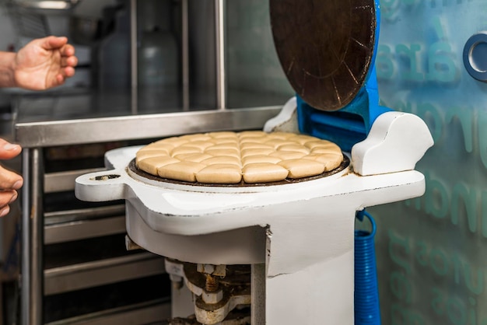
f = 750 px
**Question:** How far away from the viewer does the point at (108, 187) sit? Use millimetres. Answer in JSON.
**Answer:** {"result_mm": 1317}

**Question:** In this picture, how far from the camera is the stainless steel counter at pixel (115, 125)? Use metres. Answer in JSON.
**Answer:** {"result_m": 1.669}

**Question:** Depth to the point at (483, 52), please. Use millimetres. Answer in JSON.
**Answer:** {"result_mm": 1389}

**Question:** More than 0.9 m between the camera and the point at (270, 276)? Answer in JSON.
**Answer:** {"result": true}

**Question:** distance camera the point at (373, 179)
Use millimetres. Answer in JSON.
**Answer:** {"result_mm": 1348}

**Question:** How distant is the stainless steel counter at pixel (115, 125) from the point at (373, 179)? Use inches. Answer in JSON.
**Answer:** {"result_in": 24.5}

